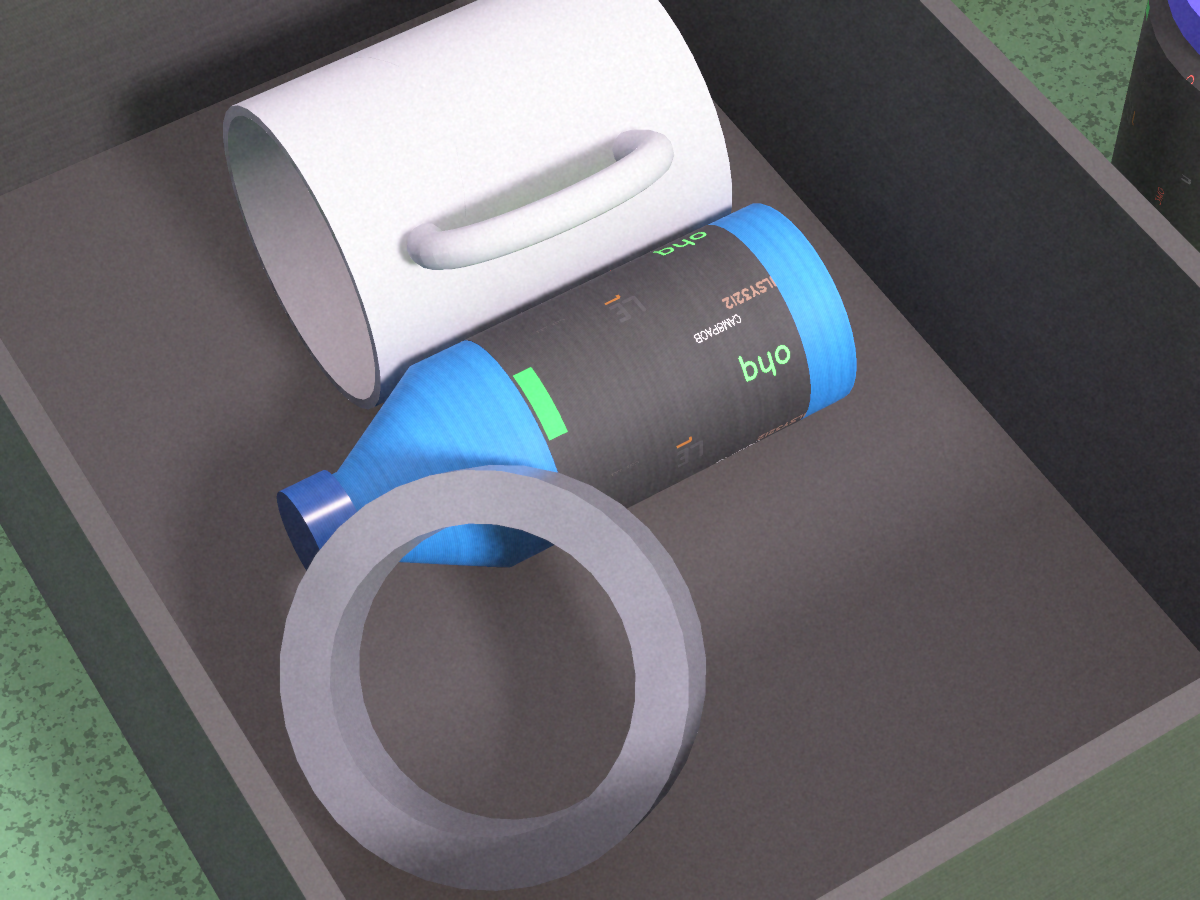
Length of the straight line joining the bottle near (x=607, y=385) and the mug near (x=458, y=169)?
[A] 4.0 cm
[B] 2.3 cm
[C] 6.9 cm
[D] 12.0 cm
C

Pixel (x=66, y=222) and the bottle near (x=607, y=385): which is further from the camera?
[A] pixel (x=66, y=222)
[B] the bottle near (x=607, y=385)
A

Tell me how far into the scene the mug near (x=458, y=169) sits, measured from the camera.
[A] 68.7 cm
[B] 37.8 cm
A

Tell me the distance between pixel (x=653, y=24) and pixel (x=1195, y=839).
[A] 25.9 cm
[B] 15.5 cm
A

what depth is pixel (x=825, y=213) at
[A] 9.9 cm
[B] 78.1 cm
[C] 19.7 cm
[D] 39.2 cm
B

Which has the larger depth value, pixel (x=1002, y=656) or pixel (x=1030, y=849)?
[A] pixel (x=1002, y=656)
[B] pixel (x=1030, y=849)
A

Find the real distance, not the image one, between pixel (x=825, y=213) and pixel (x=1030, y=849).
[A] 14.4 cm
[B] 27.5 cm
B

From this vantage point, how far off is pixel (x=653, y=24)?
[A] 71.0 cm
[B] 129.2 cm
A

